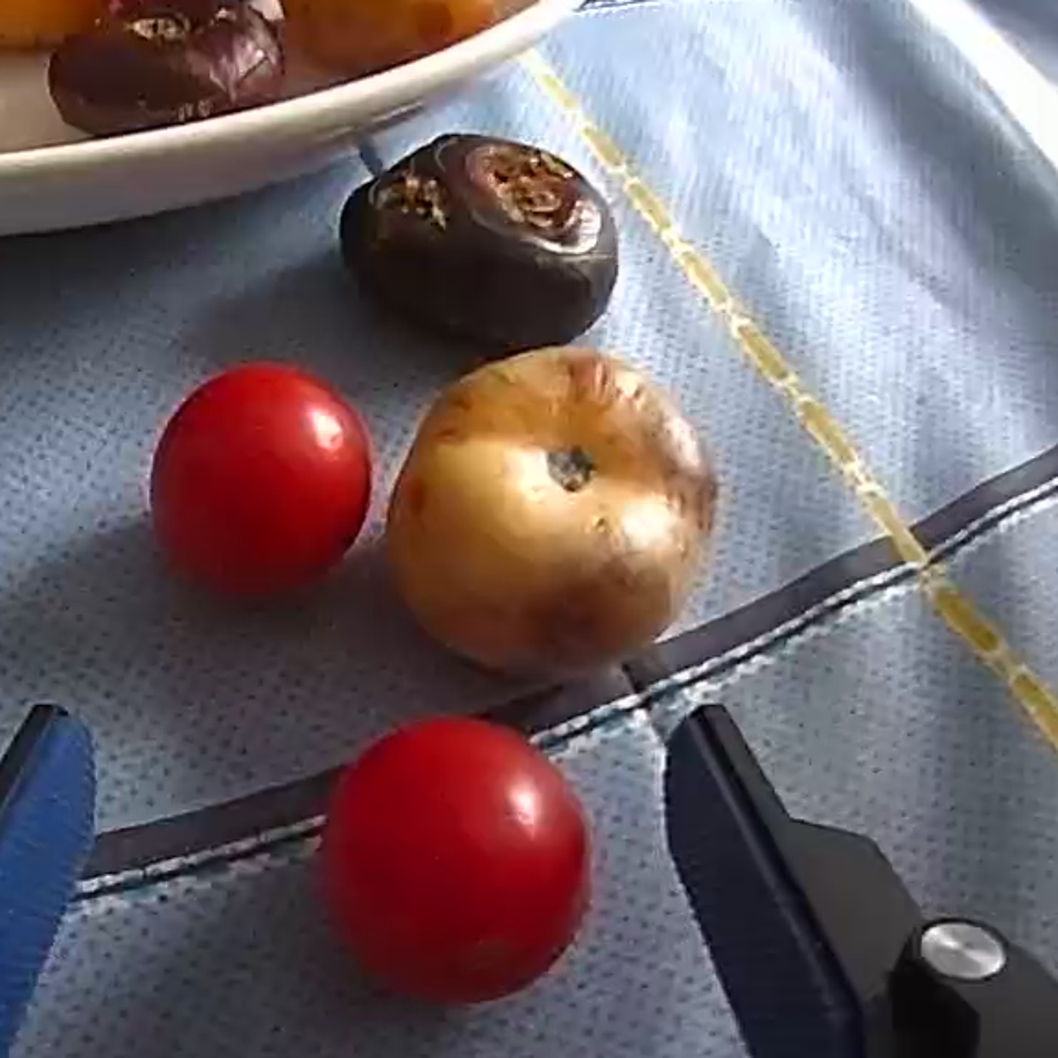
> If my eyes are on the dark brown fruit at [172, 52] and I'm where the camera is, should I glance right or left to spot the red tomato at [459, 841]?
right
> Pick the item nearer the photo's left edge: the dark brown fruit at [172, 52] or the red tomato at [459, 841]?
the dark brown fruit
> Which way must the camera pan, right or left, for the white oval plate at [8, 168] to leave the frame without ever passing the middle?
right
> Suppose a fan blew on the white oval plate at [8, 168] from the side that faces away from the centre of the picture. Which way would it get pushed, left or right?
right
